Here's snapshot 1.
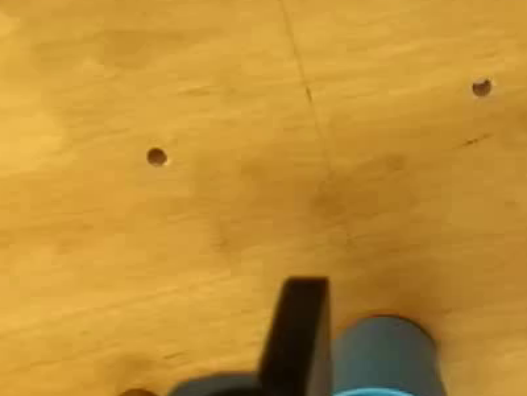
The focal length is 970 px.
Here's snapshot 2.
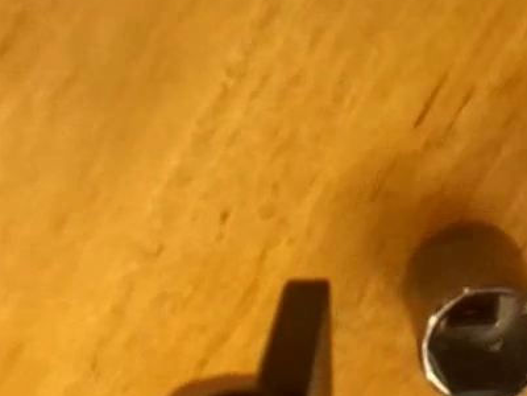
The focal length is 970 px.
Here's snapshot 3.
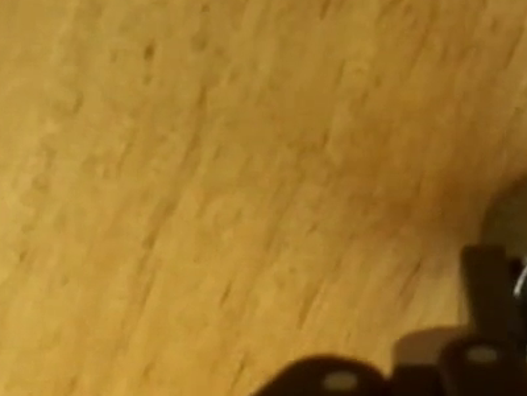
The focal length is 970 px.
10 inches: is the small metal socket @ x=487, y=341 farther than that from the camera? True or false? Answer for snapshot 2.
False.

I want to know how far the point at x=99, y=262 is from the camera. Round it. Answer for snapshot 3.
The distance from the camera to the point at x=99, y=262 comes out to 7 inches.

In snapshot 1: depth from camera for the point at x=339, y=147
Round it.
Relative to the camera, the point at x=339, y=147 sits at a depth of 18 inches.

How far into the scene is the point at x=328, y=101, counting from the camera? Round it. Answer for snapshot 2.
Looking through the camera, the point at x=328, y=101 is about 7 inches away.

